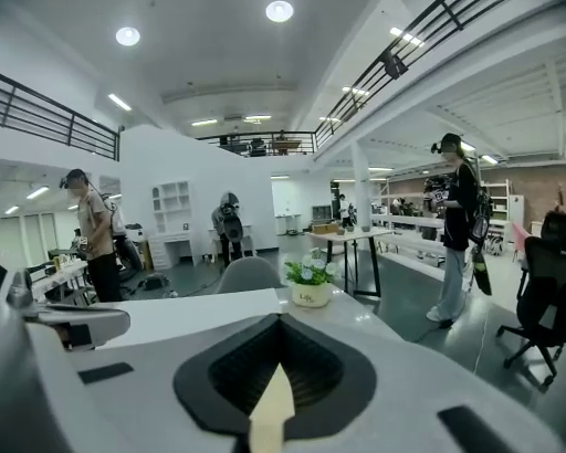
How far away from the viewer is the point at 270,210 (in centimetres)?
405.6

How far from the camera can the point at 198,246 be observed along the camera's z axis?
3615mm

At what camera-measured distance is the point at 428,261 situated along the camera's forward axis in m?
2.715

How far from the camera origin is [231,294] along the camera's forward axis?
64.5 centimetres

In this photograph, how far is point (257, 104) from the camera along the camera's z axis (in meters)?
6.474

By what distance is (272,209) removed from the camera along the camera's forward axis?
4.067 metres

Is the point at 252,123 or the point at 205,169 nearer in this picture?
the point at 205,169

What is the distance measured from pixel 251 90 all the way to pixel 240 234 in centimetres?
633.8

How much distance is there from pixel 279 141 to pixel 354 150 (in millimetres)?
3115

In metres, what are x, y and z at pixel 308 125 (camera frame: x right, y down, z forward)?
(1.276, -4.926, 7.423)

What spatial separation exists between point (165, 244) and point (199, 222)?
920 mm

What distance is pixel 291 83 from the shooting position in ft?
17.588

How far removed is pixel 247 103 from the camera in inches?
249.66

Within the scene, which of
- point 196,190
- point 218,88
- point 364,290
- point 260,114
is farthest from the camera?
point 260,114

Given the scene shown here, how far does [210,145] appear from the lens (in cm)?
365.0

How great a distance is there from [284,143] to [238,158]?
96.55 inches

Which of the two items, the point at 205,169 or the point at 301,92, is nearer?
the point at 205,169

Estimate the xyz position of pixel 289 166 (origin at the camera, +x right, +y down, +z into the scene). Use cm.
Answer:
(21.0, -204.5, 549.4)

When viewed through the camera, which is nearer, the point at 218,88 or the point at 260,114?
the point at 218,88

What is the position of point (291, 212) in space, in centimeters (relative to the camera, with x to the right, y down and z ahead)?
(31.8, -53.2, 635.5)

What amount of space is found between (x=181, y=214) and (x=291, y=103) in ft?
21.925

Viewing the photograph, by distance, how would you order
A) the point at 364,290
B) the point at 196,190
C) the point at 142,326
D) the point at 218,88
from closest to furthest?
the point at 142,326 → the point at 364,290 → the point at 196,190 → the point at 218,88

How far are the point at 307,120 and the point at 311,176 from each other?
9.688 ft
